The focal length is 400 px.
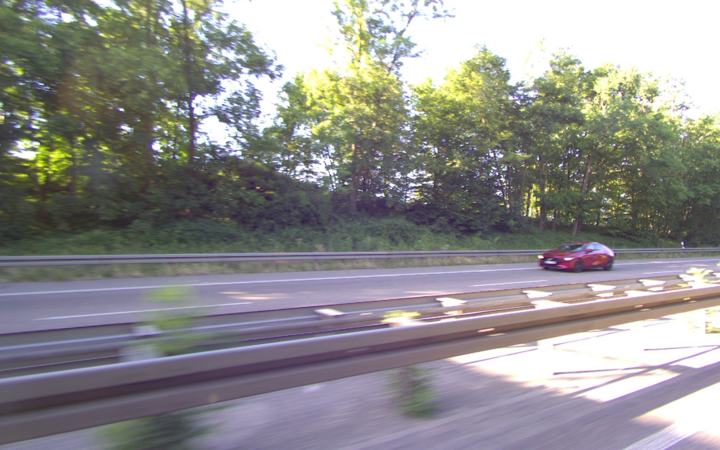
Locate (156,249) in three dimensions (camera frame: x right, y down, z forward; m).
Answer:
(-8.87, 1.03, 17.21)

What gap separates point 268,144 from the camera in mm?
20524

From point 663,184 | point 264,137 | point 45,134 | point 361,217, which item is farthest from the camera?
point 663,184

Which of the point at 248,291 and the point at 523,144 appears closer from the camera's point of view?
the point at 248,291

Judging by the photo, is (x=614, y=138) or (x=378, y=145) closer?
(x=378, y=145)

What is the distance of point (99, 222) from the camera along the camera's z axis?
58.1 feet

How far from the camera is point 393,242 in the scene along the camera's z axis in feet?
78.0

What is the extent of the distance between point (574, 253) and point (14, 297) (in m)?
21.4

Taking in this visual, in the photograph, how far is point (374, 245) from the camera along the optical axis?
71.8ft

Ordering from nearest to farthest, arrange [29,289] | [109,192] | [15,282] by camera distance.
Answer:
[29,289] → [15,282] → [109,192]

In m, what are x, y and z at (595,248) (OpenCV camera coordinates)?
(11.87, 1.15, 20.06)

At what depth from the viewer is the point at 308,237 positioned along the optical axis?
844 inches

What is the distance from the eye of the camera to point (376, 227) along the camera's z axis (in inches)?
941

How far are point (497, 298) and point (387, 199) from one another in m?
17.7

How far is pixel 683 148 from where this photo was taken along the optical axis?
1582 inches

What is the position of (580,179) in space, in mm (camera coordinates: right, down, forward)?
(19851, -3986, 35883)

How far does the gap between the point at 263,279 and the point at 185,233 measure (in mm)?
7332

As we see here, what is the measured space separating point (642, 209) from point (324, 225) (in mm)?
36287

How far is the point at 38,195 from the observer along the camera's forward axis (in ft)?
52.1

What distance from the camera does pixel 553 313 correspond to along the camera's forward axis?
394cm

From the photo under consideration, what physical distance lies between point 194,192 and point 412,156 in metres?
12.8

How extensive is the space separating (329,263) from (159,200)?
8.46 metres

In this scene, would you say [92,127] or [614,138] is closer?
[92,127]
